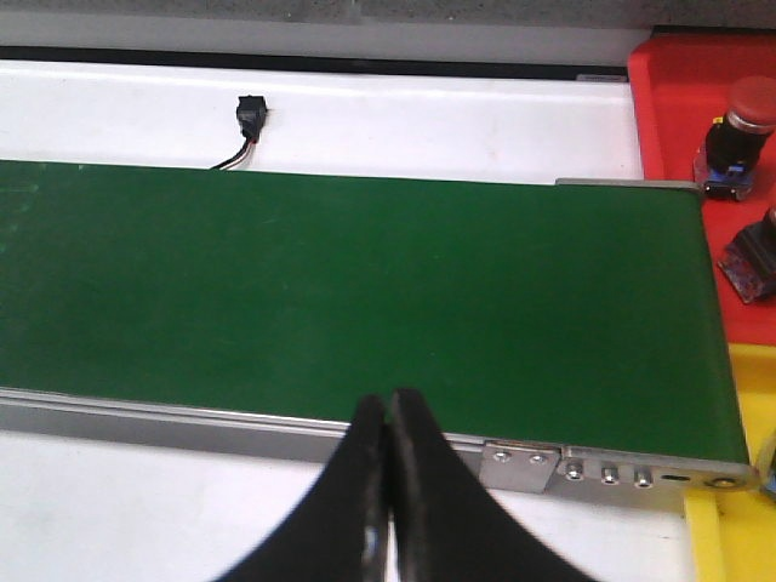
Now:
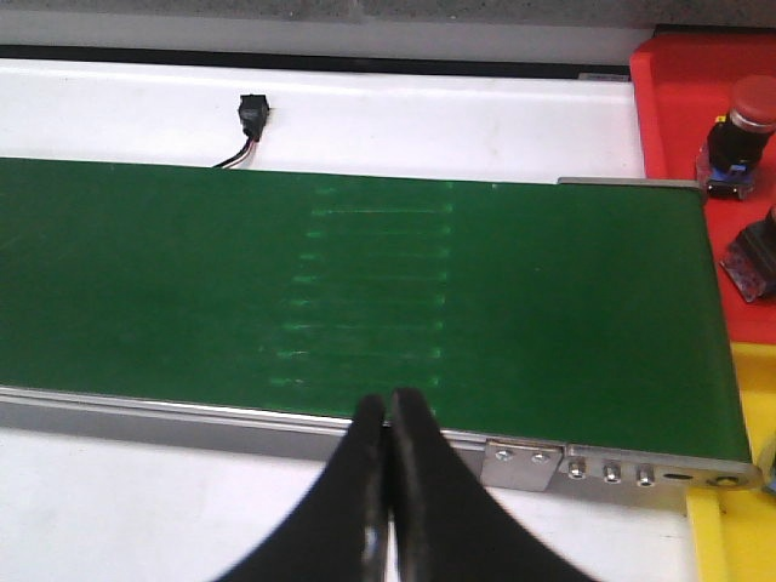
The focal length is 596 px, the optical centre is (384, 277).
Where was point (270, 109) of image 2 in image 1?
[269, 110]
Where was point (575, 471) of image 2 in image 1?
[573, 472]
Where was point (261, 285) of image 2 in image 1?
[259, 287]
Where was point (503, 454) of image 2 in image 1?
[501, 455]
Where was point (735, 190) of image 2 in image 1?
[733, 191]
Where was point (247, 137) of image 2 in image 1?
[245, 138]
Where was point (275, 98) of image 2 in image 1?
[274, 100]
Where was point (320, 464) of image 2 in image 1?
[320, 466]
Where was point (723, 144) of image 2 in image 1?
[720, 146]
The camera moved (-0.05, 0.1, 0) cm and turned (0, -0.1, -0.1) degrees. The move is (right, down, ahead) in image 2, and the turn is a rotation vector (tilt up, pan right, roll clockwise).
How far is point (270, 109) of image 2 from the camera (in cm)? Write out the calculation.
Same point in image 1: (269, 110)
Lens distortion: small
With the camera's turn undone = (269, 110) rotated by (0, 0.1, 0.1) degrees = (270, 110)
Parallax in y = 110 - 109 = 1 px, too small to triangulate
Depth ~ 49.3 cm
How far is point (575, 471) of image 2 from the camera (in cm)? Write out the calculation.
Same point in image 1: (573, 472)
Lens distortion: small
With the camera's turn undone = (573, 472) rotated by (0, 0.1, 0.1) degrees = (574, 472)
Parallax in x = 574 - 575 = -1 px, too small to triangulate
Depth ~ 26.4 cm
